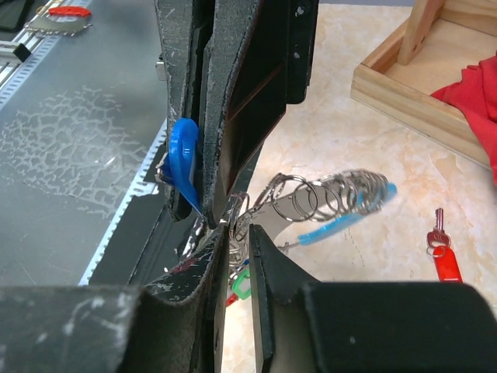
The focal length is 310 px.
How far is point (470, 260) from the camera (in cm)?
33.0
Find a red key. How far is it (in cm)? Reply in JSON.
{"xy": [74, 11], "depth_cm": 67.2}
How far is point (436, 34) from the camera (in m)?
0.49
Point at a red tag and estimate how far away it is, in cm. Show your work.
Pixel: (444, 256)
Edges: (437, 268), (457, 262)
Span in pixels = sqrt((457 - 437)**2 + (268 - 262)**2) = 21 px
Physical span ~ 2.3 cm
Depth = focal length * physical span / span in pixels = 310 * 2.3 / 21 = 34.0 cm
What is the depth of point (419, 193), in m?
0.37
